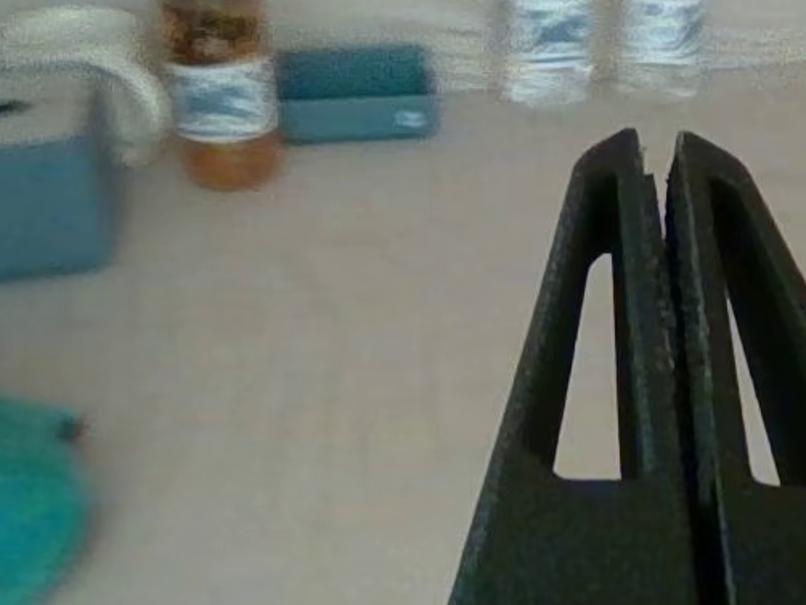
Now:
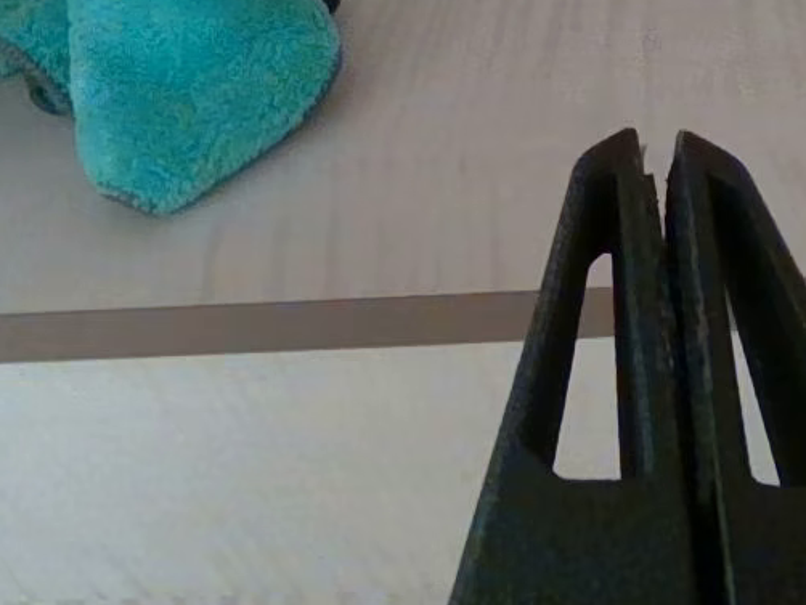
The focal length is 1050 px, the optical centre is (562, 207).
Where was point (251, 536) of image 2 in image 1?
out of view
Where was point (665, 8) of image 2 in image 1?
[374, 403]
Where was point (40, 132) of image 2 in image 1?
out of view
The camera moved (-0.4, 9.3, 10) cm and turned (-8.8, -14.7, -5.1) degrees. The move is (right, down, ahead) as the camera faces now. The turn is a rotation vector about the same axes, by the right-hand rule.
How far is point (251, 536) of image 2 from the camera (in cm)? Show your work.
Match in image 1: out of view, so can't triangulate
Estimated depth ~ 37.2 cm
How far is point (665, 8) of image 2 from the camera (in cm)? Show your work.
Match in image 1: (374, 403)
Lens distortion: small
With the camera's turn undone = (374, 403) rotated by (8.8, 14.7, 5.1) degrees = (637, 232)
Shift in y = 232 - 8 = 224 px
Pixels from centre = 232 - 207 = 25 px
Depth = (focal length * move down - pixels from centre * move ahead) / shift = (1050 * 9.3 - 25 * 10) / 224 = (9765 - 250) / 224 = 9515 / 224 = 42.5 cm
